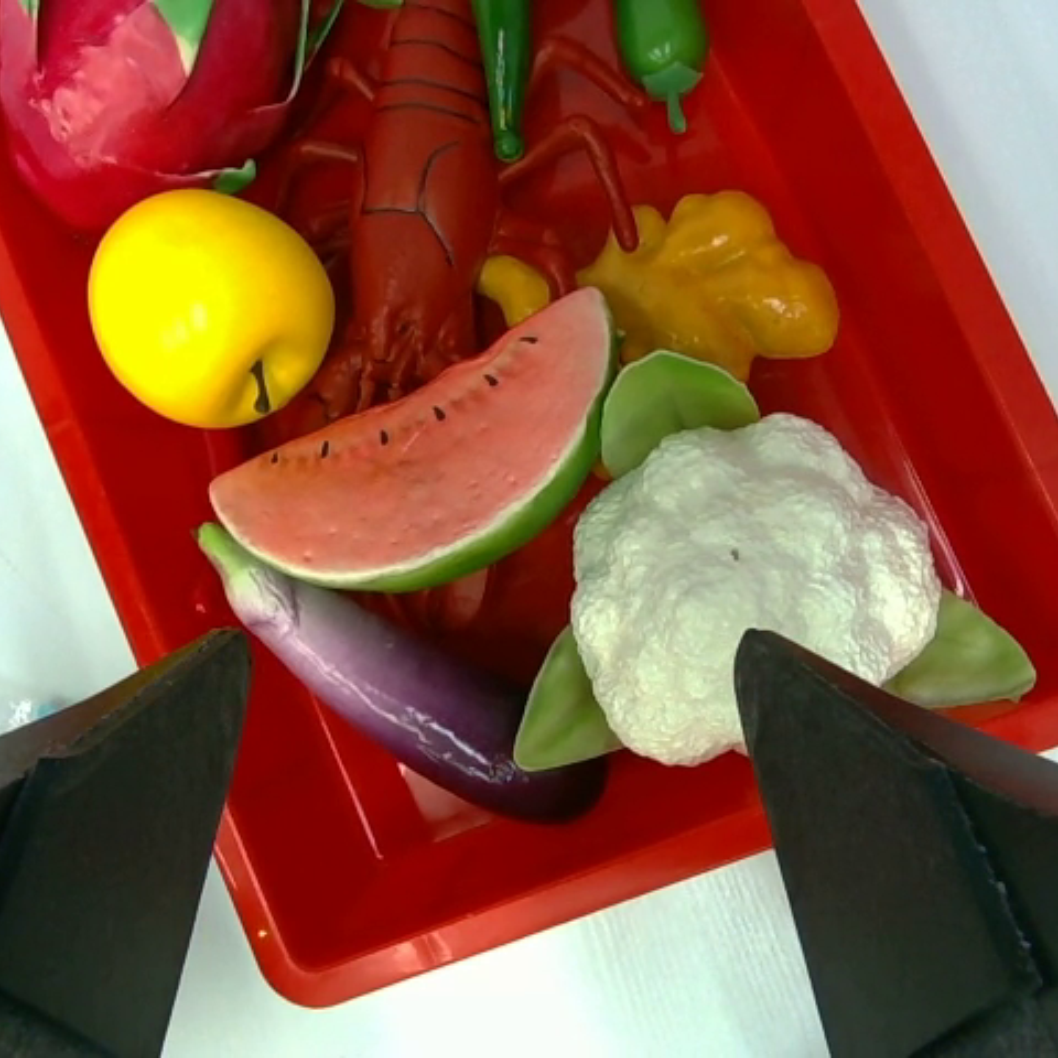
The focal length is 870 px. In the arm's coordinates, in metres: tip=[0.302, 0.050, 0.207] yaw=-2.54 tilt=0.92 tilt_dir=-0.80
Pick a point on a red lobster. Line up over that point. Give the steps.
Red lobster: at (426, 199)
Spot straight below the gripper: (582, 610)
Gap right in the image ≈ -0.052 m
Gap up in the image ≈ 0.140 m
Image right, in the arm's axes = (cos(yaw), sin(yaw)) = (cos(-2.54), sin(-2.54)) = (-0.824, -0.566)
Image up, in the arm's axes = (-sin(yaw), cos(yaw)) = (0.566, -0.824)
Move = gap right × image right + gap up × image up = -0.052 × (-0.824, -0.566) + 0.140 × (0.566, -0.824) = (0.122, -0.086) m
Goal = tip + move = (0.302, 0.050) + (0.122, -0.086) = (0.424, -0.036) m
Length of the move = √(0.122² + (-0.086)²) = 0.149 m
Lined up to begin with (within 0.02 m)? 0.149 ≥ 0.02, so no
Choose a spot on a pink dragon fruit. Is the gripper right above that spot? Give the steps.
Pink dragon fruit: at (139, 91)
Spot straight below the gripper: (582, 610)
Gap right in the image ≈ -0.141 m
Gap up in the image ≈ 0.172 m
Image right, in the arm's axes = (cos(yaw), sin(yaw)) = (cos(-2.54), sin(-2.54)) = (-0.824, -0.566)
Image up, in the arm's axes = (-sin(yaw), cos(yaw)) = (0.566, -0.824)
Move = gap right × image right + gap up × image up = -0.141 × (-0.824, -0.566) + 0.172 × (0.566, -0.824) = (0.214, -0.062) m
Goal = tip + move = (0.302, 0.050) + (0.214, -0.062) = (0.516, -0.012) m
Length of the move = √(0.214² + (-0.062)²) = 0.223 m
Lined up (within 0.02 m)? 0.223 ≥ 0.02, so no
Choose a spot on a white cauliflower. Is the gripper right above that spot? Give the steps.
White cauliflower: at (743, 578)
Spot straight below the gripper: (582, 610)
Gap right in the image ≈ 0.049 m
Gap up in the image ≈ 0.011 m
Image right, in the arm's axes = (cos(yaw), sin(yaw)) = (cos(-2.54), sin(-2.54)) = (-0.824, -0.566)
Image up, in the arm's axes = (-sin(yaw), cos(yaw)) = (0.566, -0.824)
Move = gap right × image right + gap up × image up = 0.049 × (-0.824, -0.566) + 0.011 × (0.566, -0.824) = (-0.034, -0.037) m
Goal = tip + move = (0.302, 0.050) + (-0.034, -0.037) = (0.268, 0.013) m
Length of the move = √((-0.034)² + (-0.037)²) = 0.050 m
Lined up (within 0.02 m)? 0.050 ≥ 0.02, so no
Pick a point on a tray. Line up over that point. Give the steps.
Tray: at (1019, 508)
Spot straight below the gripper: (582, 610)
Gap right in the image ≈ 0.130 m
Gap up in the image ≈ 0.031 m
Image right, in the arm's axes = (cos(yaw), sin(yaw)) = (cos(-2.54), sin(-2.54)) = (-0.824, -0.566)
Image up, in the arm's axes = (-sin(yaw), cos(yaw)) = (0.566, -0.824)
Move = gap right × image right + gap up × image up = 0.130 × (-0.824, -0.566) + 0.031 × (0.566, -0.824) = (-0.090, -0.099) m
Goal = tip + move = (0.302, 0.050) + (-0.090, -0.099) = (0.212, -0.049) m
Length of the move = √((-0.090)² + (-0.099)²) = 0.134 m
Lined up to begin with (within 0.02 m)? 0.134 ≥ 0.02, so no
